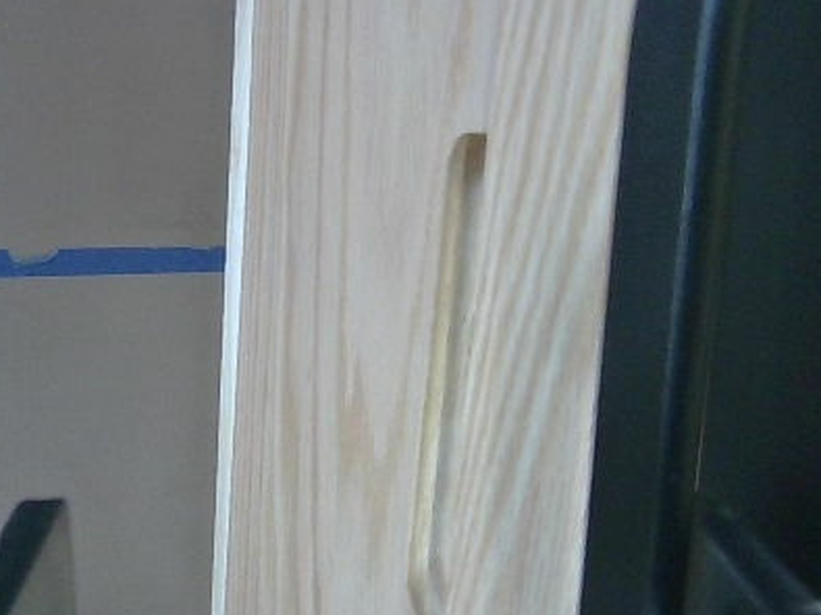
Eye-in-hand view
Question: For alignment with the handle at pixel (693, 17), is a rightward move of the end effector required? Write 1 for yes and 0 for no.
Answer: 1

Question: In the picture from the camera on the wrist, what's the up/down difference between the handle at pixel (693, 17) and the gripper's direction line? [cm] Tell me briefly.
Answer: 7.9 cm up.

